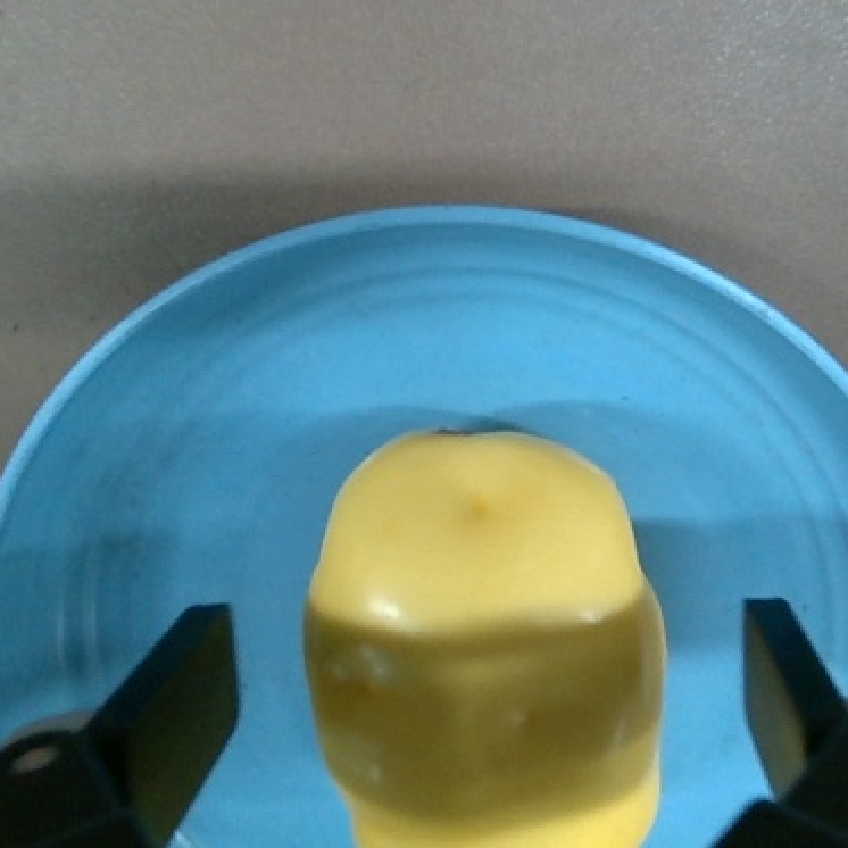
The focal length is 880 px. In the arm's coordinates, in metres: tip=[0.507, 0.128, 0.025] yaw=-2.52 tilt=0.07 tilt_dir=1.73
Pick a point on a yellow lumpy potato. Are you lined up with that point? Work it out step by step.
Yellow lumpy potato: at (485, 630)
Where the gripper would land: (491, 626)
Gap right in the image ≈ 0.000 m
Gap up in the image ≈ 0.011 m
Image right, in the arm's axes = (cos(yaw), sin(yaw)) = (cos(-2.52), sin(-2.52)) = (-0.813, -0.582)
Image up, in the arm's axes = (-sin(yaw), cos(yaw)) = (0.582, -0.813)
Move = gap right × image right + gap up × image up = 0.000 × (-0.813, -0.582) + 0.011 × (0.582, -0.813) = (0.006, -0.009) m
Goal = tip + move = (0.507, 0.128) + (0.006, -0.009) = (0.513, 0.119) m
Distance to move = √(0.006² + (-0.009)²) = 0.011 m
Lined up (within 0.02 m)? 0.011 < 0.02, so yes
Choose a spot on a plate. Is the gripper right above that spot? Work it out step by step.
Plate: at (171, 483)
Where the gripper would land: (491, 626)
Gap right in the image ≈ -0.066 m
Gap up in the image ≈ 0.023 m
Image right, in the arm's axes = (cos(yaw), sin(yaw)) = (cos(-2.52), sin(-2.52)) = (-0.813, -0.582)
Image up, in the arm's axes = (-sin(yaw), cos(yaw)) = (0.582, -0.813)
Move = gap right × image right + gap up × image up = -0.066 × (-0.813, -0.582) + 0.023 × (0.582, -0.813) = (0.067, 0.020) m
Goal = tip + move = (0.507, 0.128) + (0.067, 0.020) = (0.574, 0.148) m
Distance to move = √(0.067² + 0.020²) = 0.070 m
Lined up (within 0.02 m)? 0.070 ≥ 0.02, so no
